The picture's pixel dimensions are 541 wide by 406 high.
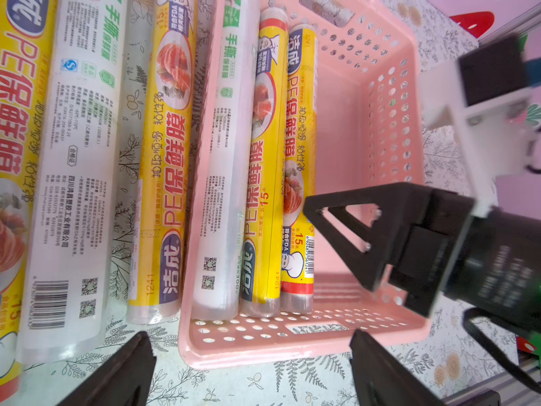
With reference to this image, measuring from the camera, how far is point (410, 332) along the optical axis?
8.82 inches

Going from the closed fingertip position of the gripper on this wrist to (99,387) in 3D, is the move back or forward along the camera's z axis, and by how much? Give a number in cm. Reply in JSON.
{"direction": "back", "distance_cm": 3.4}

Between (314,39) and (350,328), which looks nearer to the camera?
(350,328)

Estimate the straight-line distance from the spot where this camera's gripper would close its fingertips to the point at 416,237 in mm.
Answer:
104

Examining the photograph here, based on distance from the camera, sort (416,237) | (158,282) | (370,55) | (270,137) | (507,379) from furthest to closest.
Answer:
(507,379), (370,55), (270,137), (158,282), (416,237)

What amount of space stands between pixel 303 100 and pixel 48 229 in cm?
24.4

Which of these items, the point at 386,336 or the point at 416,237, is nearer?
the point at 416,237

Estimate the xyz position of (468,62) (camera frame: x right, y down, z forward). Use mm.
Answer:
(113, -76, 142)

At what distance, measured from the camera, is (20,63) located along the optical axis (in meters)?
0.14

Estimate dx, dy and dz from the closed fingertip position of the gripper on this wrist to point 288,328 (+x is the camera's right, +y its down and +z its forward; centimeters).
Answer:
(2.1, 4.5, 9.5)

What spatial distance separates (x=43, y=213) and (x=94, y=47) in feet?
0.38

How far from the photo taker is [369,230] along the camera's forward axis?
15.6cm

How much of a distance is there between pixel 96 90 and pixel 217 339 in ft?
0.61

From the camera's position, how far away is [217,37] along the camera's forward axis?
171 mm

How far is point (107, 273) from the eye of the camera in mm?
158

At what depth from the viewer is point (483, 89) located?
0.448 ft

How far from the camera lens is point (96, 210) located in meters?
0.15

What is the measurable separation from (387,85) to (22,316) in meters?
0.42

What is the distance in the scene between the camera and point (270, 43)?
0.809ft

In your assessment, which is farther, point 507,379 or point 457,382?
point 507,379

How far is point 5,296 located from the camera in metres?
0.13

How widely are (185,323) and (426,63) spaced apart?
1.901ft

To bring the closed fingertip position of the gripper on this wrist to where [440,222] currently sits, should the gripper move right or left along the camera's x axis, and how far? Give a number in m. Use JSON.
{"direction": "right", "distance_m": 0.099}

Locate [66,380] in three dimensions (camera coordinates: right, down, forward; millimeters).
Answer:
(-155, 126, 157)

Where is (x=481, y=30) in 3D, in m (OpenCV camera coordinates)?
(0.503, -0.385, 0.593)

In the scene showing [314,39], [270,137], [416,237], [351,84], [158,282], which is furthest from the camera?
[351,84]

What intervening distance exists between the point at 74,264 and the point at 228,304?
10.8 centimetres
